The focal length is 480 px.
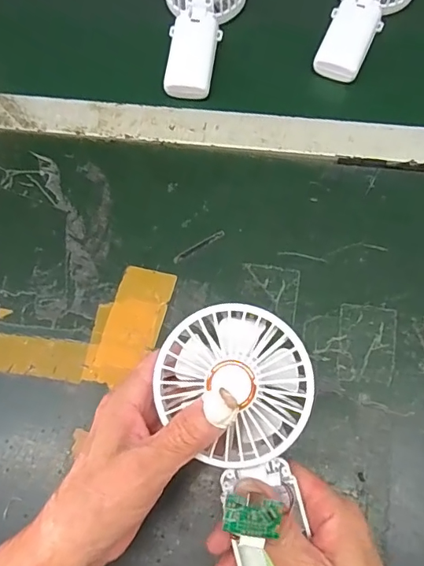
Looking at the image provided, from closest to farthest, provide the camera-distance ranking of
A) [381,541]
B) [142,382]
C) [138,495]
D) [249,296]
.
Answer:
[138,495] < [142,382] < [381,541] < [249,296]

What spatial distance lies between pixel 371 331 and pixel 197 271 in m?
0.152

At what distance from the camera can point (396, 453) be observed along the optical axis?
1.144 ft

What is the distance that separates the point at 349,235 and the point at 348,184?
0.052 metres

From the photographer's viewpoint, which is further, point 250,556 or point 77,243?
point 77,243

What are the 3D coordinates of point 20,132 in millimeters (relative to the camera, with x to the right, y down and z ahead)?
(-184, -145, 461)

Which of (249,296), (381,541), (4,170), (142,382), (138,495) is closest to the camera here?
(138,495)

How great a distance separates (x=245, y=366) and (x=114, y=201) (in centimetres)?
23.4

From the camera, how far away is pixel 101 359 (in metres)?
0.386

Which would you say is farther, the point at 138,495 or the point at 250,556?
the point at 250,556

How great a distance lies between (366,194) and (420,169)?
2.17 inches

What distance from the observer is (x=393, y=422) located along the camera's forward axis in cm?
35.7

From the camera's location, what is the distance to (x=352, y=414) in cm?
36.2

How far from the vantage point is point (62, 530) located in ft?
0.782

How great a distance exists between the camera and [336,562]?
249 millimetres

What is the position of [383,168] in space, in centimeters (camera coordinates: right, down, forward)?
(15.9, -10.6, 43.4)

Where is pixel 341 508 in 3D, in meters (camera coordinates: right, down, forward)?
(0.072, 0.125, 0.265)

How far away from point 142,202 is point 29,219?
103mm

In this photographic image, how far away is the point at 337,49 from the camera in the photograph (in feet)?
1.505

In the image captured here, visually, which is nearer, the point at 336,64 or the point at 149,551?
the point at 149,551

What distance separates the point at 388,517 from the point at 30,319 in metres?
0.313

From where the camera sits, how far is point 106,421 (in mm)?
262

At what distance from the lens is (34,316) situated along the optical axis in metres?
0.400
